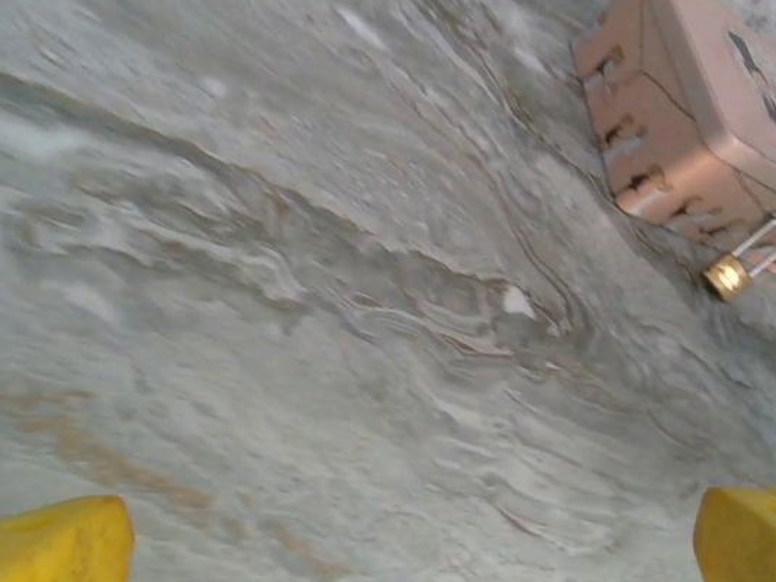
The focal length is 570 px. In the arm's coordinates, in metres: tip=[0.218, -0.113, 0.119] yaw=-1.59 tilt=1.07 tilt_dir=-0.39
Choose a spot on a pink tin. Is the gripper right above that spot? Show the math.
Pink tin: at (714, 121)
Going straight down, the gripper lands at: (213, 570)
Gap right in the image ≈ 0.239 m
Gap up in the image ≈ 0.257 m
Image right, in the arm's axes = (cos(yaw), sin(yaw)) = (cos(-1.59), sin(-1.59)) = (-0.019, -1.000)
Image up, in the arm's axes = (-sin(yaw), cos(yaw)) = (1.000, -0.019)
Move = gap right × image right + gap up × image up = 0.239 × (-0.019, -1.000) + 0.257 × (1.000, -0.019) = (0.252, -0.244) m
Goal = tip + move = (0.218, -0.113) + (0.252, -0.244) = (0.470, -0.357) m
Distance to move = √(0.252² + (-0.244)²) = 0.351 m
Lined up (within 0.02 m)? 0.351 ≥ 0.02, so no
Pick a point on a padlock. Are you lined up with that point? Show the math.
Padlock: at (725, 275)
Going straight down, the gripper lands at: (213, 570)
Gap right in the image ≈ 0.336 m
Gap up in the image ≈ 0.211 m
Image right, in the arm's axes = (cos(yaw), sin(yaw)) = (cos(-1.59), sin(-1.59)) = (-0.019, -1.000)
Image up, in the arm's axes = (-sin(yaw), cos(yaw)) = (1.000, -0.019)
Move = gap right × image right + gap up × image up = 0.336 × (-0.019, -1.000) + 0.211 × (1.000, -0.019) = (0.205, -0.340) m
Goal = tip + move = (0.218, -0.113) + (0.205, -0.340) = (0.423, -0.453) m
Distance to move = √(0.205² + (-0.340)²) = 0.397 m
Lined up (within 0.02 m)? 0.397 ≥ 0.02, so no
